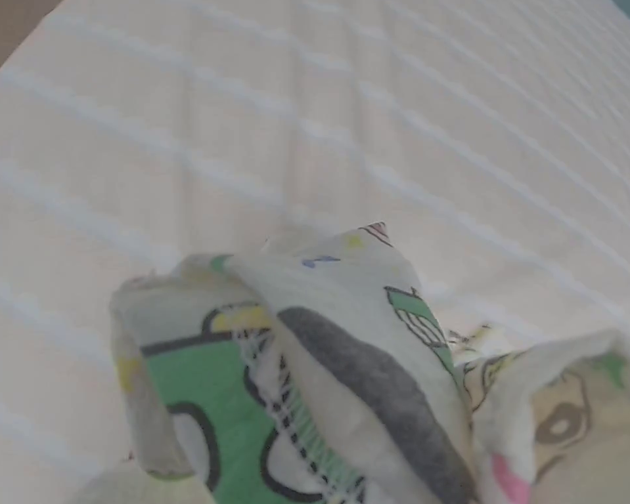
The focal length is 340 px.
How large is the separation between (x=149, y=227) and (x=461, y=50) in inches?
15.63

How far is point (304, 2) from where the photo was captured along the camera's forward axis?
0.346 m

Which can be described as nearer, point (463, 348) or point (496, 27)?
point (463, 348)

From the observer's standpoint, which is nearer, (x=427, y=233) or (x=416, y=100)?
(x=427, y=233)

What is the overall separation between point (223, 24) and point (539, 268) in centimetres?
41.0

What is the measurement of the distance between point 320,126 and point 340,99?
0.129 feet

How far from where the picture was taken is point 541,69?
1.335 feet

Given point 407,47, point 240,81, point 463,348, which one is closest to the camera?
point 463,348

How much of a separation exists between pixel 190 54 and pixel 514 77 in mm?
391

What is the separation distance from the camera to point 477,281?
0.284m

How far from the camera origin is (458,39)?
37.9cm

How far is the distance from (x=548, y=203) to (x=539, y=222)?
35mm

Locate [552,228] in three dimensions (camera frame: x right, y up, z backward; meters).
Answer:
(0.263, 0.033, -0.321)

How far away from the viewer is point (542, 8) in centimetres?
47.3

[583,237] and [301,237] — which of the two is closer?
[301,237]

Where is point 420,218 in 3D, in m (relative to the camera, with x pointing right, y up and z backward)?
(0.092, 0.031, -0.292)

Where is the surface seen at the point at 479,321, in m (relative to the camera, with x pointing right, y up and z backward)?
(0.144, -0.061, -0.273)

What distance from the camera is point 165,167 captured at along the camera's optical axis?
27.0 cm

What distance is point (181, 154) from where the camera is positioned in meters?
0.275

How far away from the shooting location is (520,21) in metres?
0.435

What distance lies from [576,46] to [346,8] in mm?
466

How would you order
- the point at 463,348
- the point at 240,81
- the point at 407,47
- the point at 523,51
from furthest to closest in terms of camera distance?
the point at 523,51 → the point at 407,47 → the point at 240,81 → the point at 463,348

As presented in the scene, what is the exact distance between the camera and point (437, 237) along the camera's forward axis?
29.0 cm
